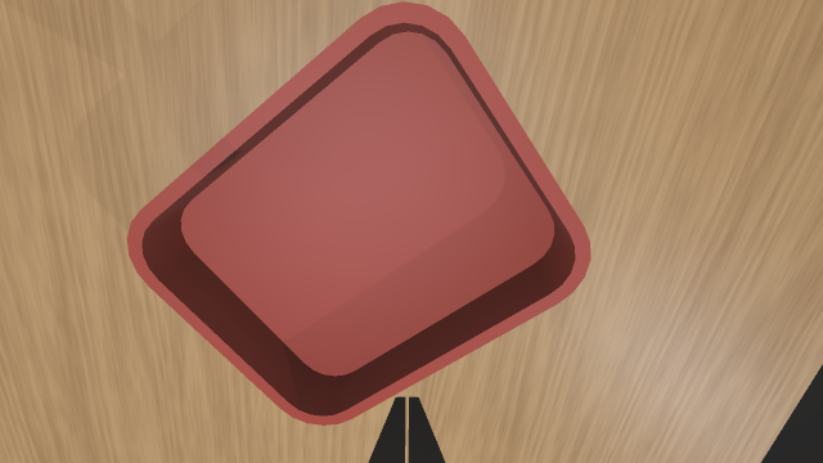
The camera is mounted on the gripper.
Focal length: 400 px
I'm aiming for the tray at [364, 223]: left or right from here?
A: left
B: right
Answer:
A
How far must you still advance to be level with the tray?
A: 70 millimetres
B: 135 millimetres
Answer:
A
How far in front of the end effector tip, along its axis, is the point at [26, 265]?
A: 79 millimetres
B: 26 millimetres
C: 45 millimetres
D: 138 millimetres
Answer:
A
